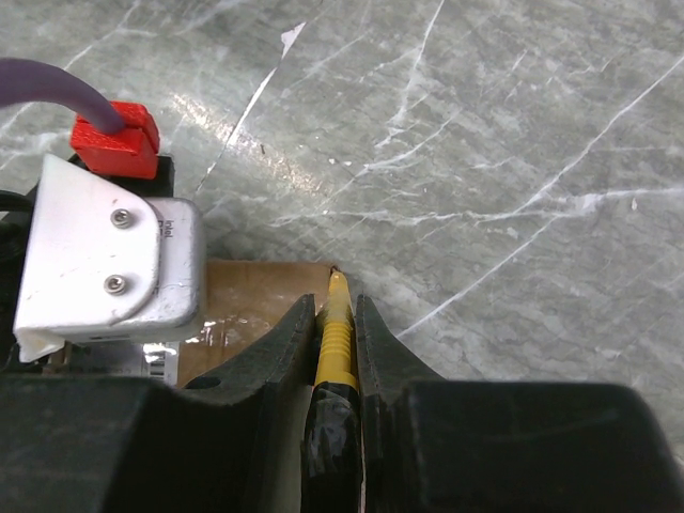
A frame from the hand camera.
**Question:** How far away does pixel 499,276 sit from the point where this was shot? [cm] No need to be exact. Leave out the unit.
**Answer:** 29

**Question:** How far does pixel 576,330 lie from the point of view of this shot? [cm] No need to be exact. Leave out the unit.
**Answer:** 28

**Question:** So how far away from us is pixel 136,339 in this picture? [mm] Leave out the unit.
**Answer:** 126

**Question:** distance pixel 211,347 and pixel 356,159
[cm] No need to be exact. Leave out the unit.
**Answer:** 15

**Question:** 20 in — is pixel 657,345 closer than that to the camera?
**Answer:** Yes

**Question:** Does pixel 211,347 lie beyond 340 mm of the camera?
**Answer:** No

